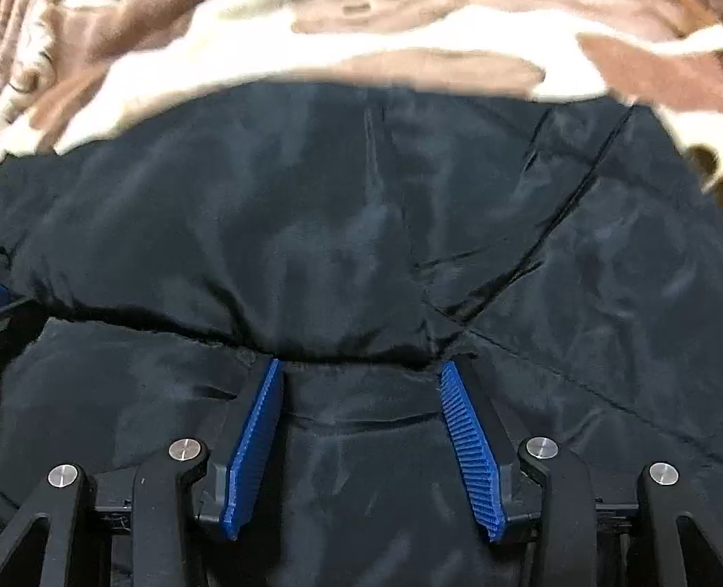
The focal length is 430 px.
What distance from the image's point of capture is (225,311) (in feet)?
0.442

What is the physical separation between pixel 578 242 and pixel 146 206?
15.3 centimetres

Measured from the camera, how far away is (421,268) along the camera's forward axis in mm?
130

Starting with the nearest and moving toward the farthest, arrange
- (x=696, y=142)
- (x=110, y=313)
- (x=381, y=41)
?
(x=110, y=313) < (x=696, y=142) < (x=381, y=41)

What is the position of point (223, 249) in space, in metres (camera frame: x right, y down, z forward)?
(-0.046, -0.014, 0.136)

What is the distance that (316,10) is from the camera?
0.412m

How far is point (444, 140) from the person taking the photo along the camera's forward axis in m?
0.138

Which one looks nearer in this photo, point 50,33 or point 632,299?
point 632,299

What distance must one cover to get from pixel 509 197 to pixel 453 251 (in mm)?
27

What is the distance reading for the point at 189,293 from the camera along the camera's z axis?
0.449 feet

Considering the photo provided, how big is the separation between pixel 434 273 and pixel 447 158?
0.133ft

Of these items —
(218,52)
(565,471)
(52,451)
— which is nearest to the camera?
(565,471)

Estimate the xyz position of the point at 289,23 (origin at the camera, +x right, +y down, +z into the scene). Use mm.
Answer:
(-83, -308, 411)

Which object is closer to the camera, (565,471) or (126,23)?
(565,471)

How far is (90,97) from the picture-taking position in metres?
0.404

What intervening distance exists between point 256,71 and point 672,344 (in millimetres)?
393

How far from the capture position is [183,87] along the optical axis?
36.8 centimetres

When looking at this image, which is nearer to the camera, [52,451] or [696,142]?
[52,451]

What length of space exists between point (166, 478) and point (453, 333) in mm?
88

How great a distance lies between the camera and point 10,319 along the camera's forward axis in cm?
13.2

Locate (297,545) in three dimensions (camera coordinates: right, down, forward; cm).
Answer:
(-1.5, 6.0, 8.7)

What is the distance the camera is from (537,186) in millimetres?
130

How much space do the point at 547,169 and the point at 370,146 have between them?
6.2cm
